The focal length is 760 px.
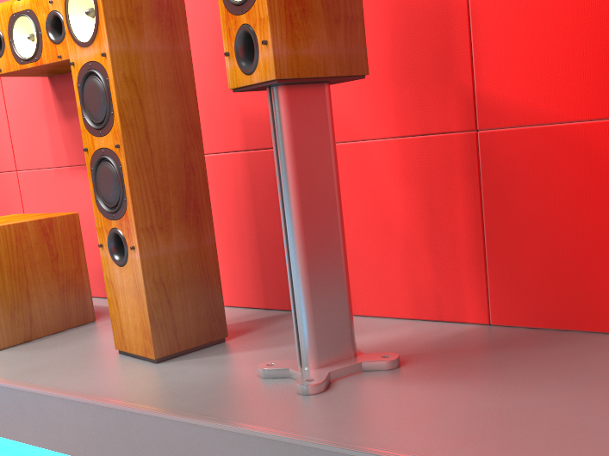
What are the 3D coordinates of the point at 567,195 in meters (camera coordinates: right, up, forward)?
(0.62, 0.08, 1.77)

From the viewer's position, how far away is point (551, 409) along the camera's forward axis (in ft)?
4.41

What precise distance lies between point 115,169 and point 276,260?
64 cm

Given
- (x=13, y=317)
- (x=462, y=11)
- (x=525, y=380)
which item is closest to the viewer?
(x=525, y=380)

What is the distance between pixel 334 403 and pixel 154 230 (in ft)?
2.29

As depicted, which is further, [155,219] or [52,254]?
[52,254]

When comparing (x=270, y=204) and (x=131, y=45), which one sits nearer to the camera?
(x=131, y=45)

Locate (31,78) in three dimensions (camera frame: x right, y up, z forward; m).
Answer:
(-1.02, 0.56, 2.96)

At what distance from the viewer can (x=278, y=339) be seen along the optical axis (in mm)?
2047

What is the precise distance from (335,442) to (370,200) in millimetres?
934

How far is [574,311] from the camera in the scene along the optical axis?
1802 millimetres

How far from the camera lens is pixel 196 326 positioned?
6.62 ft

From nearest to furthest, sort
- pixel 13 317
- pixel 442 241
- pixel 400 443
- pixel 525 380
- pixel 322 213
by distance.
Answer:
pixel 400 443 < pixel 525 380 < pixel 322 213 < pixel 442 241 < pixel 13 317

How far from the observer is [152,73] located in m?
1.92

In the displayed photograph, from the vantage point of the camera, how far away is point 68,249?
246cm

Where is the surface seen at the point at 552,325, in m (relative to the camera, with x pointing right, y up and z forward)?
(0.61, -0.24, 1.84)

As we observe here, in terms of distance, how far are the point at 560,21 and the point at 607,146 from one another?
30 centimetres

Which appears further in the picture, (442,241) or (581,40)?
(442,241)

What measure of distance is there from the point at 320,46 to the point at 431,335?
0.79m

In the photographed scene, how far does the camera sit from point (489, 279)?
193 centimetres

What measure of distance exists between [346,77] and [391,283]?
71 cm

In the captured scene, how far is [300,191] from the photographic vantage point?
1.63 m

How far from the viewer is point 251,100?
7.61 ft
